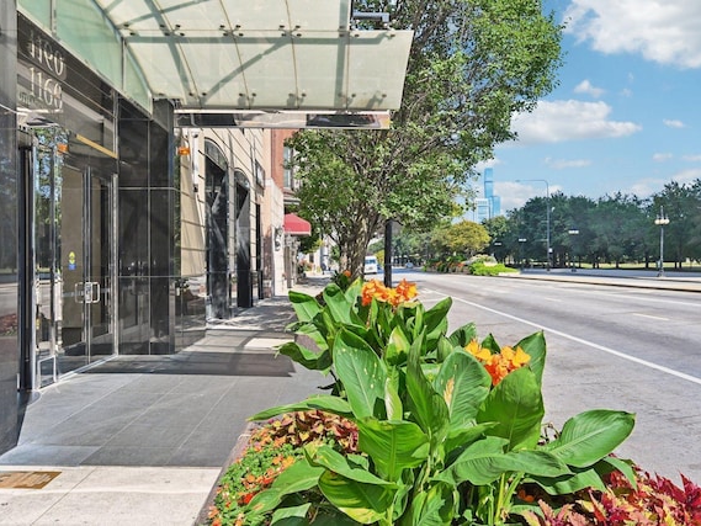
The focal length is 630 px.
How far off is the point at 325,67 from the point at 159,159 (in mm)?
3225

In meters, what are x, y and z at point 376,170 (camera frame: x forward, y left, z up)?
(15.57, -0.63, 2.27)

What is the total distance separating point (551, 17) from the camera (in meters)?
18.2

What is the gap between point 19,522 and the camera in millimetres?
3908

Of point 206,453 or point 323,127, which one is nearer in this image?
point 206,453

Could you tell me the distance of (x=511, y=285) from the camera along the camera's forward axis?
134 feet

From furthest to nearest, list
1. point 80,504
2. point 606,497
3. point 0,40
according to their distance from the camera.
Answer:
1. point 0,40
2. point 80,504
3. point 606,497

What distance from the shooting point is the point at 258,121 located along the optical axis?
1060 centimetres

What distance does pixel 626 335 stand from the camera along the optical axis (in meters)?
14.1

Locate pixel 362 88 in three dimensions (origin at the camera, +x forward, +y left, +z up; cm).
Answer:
(1011, -20, 279)

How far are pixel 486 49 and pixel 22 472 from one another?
1418 centimetres

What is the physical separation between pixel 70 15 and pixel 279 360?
606cm

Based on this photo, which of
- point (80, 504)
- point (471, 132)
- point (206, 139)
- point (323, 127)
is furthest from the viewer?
point (471, 132)

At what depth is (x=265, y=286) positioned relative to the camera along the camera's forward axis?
26670 mm

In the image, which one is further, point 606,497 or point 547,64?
point 547,64

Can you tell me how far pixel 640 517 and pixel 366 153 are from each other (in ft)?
46.7

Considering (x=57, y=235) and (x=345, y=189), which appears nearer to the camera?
(x=57, y=235)

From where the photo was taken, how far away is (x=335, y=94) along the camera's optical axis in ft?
33.7

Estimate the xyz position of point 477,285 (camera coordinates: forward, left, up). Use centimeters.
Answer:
(4176, -835, -146)

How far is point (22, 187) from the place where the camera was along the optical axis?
301 inches

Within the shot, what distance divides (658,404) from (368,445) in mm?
6825

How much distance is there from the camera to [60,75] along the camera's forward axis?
26.0ft

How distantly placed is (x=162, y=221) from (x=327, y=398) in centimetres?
873
